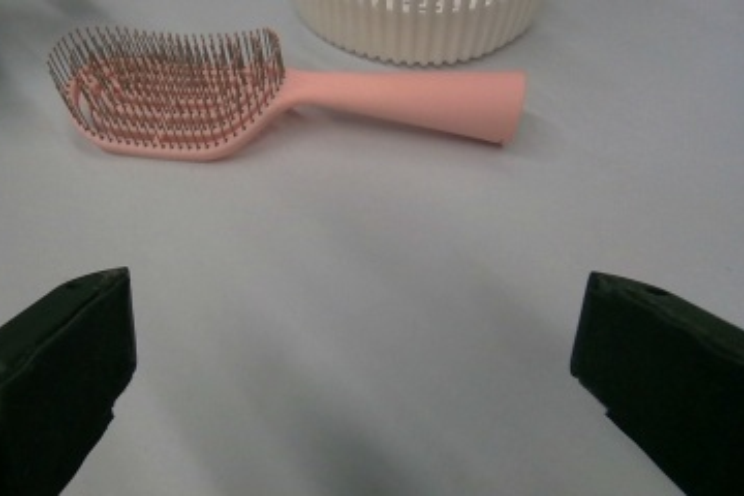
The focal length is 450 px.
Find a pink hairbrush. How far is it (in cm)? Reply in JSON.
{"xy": [172, 98], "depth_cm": 23.0}
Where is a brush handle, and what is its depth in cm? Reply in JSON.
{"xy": [463, 104], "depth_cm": 18.9}
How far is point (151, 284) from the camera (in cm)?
18.1
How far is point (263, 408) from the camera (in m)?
0.148
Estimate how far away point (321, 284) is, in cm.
17.2
